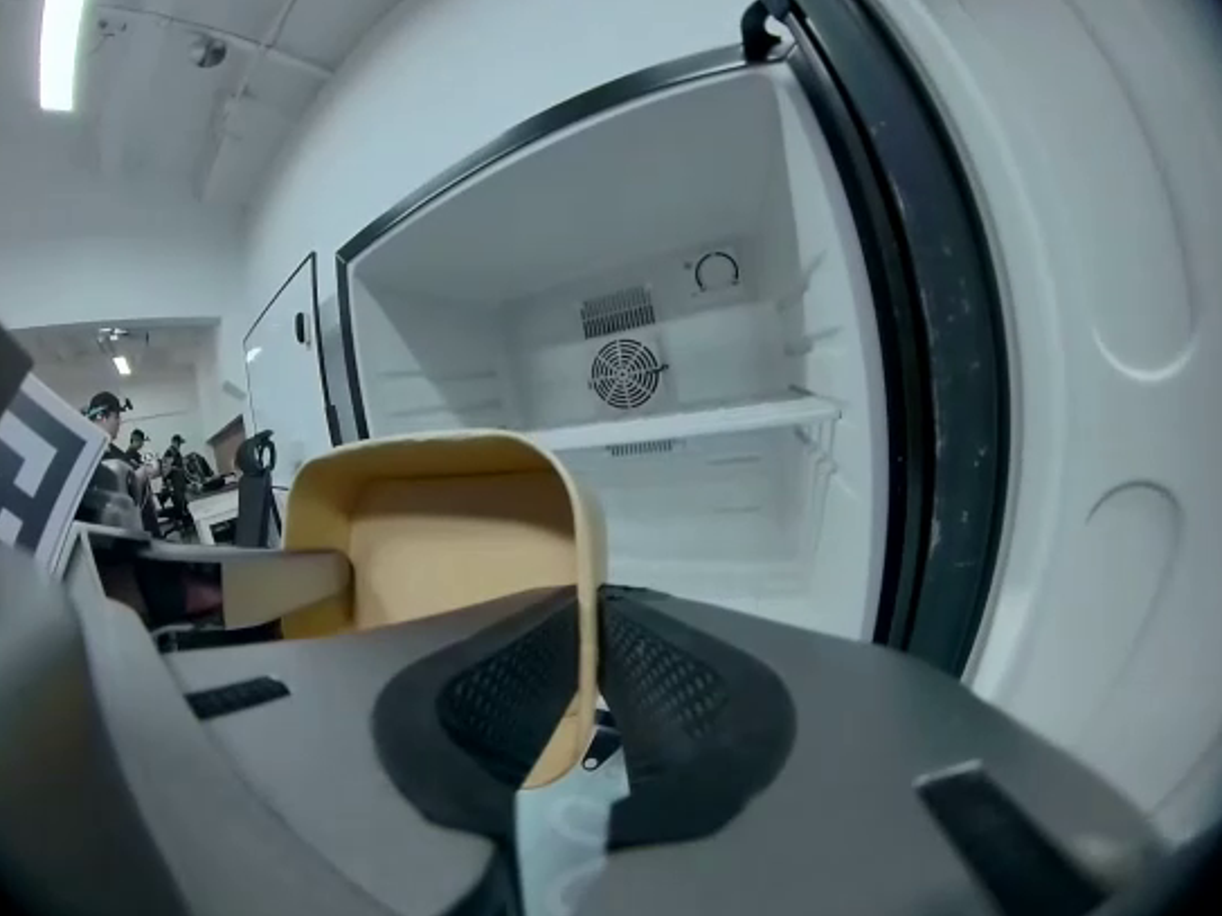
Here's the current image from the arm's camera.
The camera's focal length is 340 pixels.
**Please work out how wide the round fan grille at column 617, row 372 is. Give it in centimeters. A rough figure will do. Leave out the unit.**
8

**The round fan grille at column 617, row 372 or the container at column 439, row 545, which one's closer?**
container

